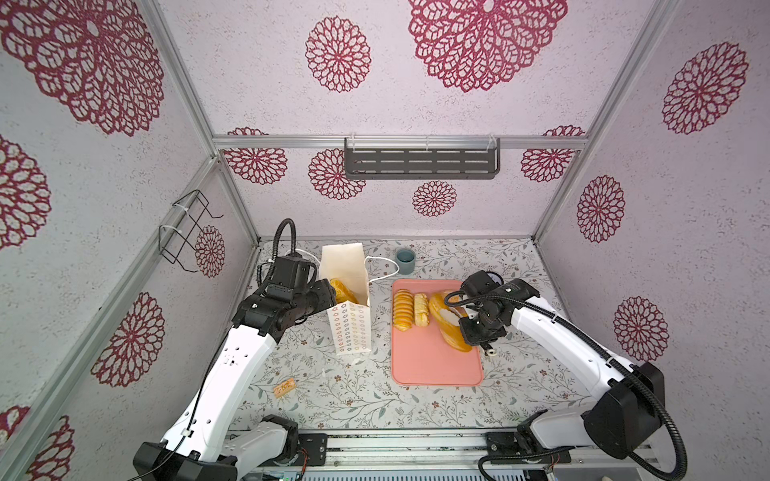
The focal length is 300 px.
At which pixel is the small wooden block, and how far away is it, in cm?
(289, 385), 84.6 cm
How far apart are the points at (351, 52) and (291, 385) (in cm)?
91.4
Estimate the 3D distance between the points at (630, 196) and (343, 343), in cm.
90.2
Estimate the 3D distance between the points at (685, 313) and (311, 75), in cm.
109.2
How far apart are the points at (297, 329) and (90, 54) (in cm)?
78.5
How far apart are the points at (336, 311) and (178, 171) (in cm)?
58.7
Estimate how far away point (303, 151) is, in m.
0.994
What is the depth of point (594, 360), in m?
0.450
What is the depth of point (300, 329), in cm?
97.7
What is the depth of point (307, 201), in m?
1.140
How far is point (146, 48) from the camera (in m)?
0.708
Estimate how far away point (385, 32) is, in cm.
74.5
